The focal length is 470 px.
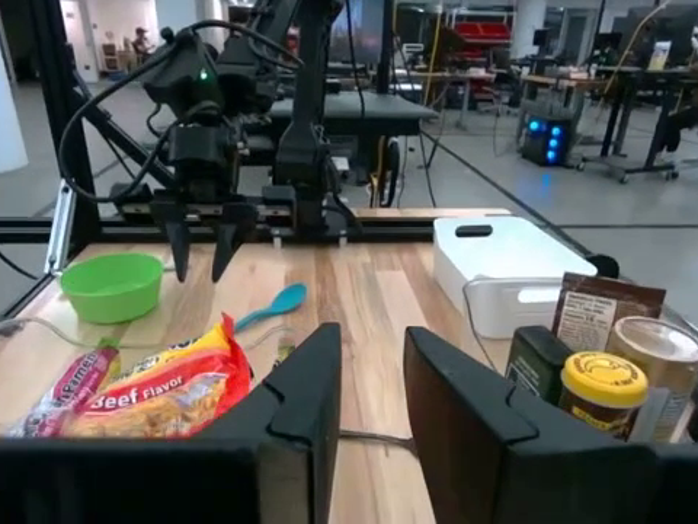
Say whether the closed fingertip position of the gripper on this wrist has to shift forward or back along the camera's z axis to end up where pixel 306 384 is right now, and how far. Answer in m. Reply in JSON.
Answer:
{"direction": "back", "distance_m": 0.036}

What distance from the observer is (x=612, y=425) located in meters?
0.310

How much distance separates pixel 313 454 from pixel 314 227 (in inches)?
28.48

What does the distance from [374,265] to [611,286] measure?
0.358m

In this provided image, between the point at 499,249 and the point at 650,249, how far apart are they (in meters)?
3.054

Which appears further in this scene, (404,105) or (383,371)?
(404,105)

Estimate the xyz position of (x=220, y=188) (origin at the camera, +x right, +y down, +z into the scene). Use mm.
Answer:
(-128, -73, 465)

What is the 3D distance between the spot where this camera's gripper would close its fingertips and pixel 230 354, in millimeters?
210

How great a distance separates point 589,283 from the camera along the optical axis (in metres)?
0.426

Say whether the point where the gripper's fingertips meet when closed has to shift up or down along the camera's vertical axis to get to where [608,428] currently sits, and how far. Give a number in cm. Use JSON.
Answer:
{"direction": "down", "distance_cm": 8.9}

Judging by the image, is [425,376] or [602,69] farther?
[602,69]

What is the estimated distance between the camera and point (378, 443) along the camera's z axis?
15.76 inches

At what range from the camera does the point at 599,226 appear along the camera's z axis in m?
3.441

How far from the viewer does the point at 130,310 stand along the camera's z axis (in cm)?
54.1

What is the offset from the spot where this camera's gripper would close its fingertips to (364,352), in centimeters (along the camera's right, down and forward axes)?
(1.0, 8.0, 40.9)

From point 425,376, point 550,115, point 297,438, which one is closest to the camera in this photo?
point 297,438

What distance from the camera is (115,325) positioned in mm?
539

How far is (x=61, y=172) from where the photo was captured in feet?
2.304

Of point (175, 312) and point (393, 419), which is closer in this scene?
point (393, 419)

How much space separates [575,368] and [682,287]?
9.471 ft

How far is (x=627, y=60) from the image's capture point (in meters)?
4.248

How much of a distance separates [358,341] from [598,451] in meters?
0.500

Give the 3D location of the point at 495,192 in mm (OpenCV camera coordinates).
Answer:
(1211, -574, 3983)

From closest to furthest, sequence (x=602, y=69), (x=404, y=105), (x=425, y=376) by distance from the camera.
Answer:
1. (x=425, y=376)
2. (x=404, y=105)
3. (x=602, y=69)

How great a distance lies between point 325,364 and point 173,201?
0.414m

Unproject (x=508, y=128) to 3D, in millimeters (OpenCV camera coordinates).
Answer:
(1940, -1625, 5853)

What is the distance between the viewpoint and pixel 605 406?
11.95 inches
